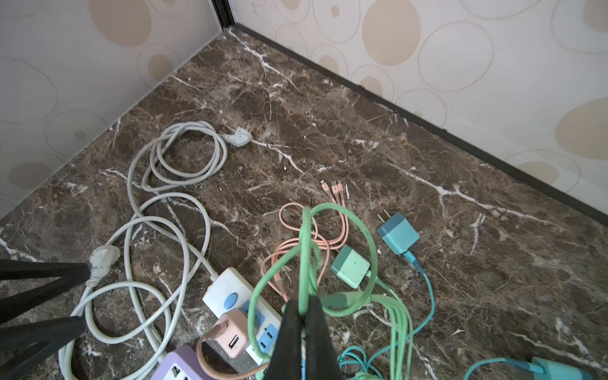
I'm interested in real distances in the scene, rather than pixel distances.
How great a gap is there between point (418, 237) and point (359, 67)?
1.120ft

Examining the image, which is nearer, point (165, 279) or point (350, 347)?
point (350, 347)

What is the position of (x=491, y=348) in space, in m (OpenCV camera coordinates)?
(0.248, 0.199, 0.282)

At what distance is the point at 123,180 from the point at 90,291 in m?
0.18

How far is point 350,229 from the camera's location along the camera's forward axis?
0.35 metres

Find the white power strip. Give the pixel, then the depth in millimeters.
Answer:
(222, 285), 295 millimeters

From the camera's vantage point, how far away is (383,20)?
1.191ft

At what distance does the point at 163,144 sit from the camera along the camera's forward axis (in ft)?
1.36

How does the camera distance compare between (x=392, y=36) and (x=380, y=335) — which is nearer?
(x=380, y=335)

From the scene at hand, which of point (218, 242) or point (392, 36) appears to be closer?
point (218, 242)

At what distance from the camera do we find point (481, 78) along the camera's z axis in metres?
0.34

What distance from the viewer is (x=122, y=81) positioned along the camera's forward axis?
0.48 m

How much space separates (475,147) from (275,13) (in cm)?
50.1

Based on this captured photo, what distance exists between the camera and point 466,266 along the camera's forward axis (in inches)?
12.56

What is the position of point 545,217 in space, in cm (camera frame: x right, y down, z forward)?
(38.7, 4.5, 34.1)

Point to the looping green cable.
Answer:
(306, 246)

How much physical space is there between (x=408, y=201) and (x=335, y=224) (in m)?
0.13

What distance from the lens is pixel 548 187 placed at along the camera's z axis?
0.37 metres

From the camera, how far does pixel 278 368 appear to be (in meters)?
0.06
